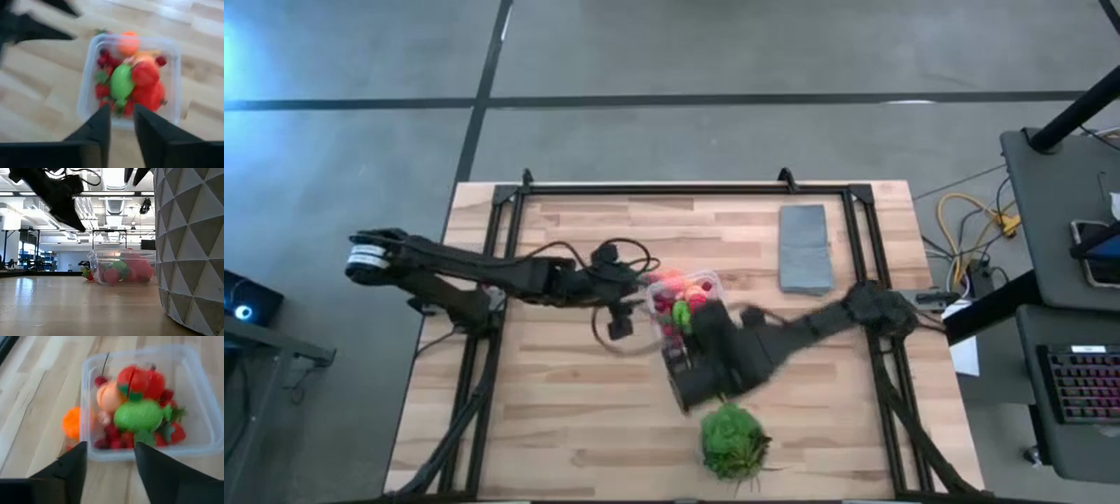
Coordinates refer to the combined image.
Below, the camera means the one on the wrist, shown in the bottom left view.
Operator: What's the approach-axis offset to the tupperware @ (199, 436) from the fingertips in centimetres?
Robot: Around 11.6 cm to go.
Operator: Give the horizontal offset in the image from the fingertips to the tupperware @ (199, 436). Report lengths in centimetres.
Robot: Should be 14.8 cm to the right.
